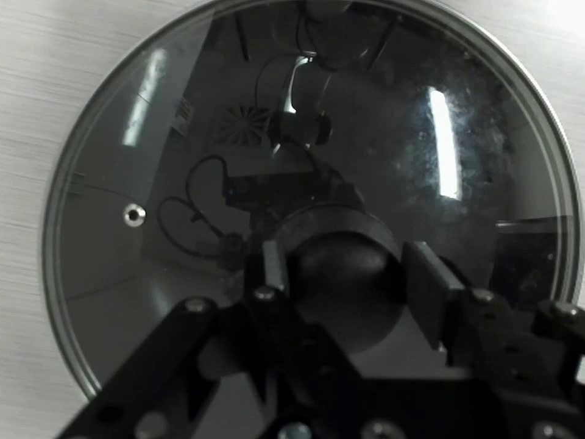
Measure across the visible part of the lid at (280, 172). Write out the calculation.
True span ≈ 24.1 cm
Edges: (45, 219), (555, 119)
Span in pixels = √((555 − 45)² + (219 − 119)²) = 520 px
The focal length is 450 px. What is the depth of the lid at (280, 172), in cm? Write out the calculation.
Distance from the camera = focal length × true span ÷ span in pixels = 450 × 24.1 ÷ 520 = 20.9 cm
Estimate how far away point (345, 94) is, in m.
0.212
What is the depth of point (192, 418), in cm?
10.8
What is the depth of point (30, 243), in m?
0.315
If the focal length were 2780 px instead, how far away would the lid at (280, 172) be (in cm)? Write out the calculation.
Distance from the camera = focal length × true span ÷ span in pixels = 2780 × 24.1 ÷ 520 = 128.8 cm
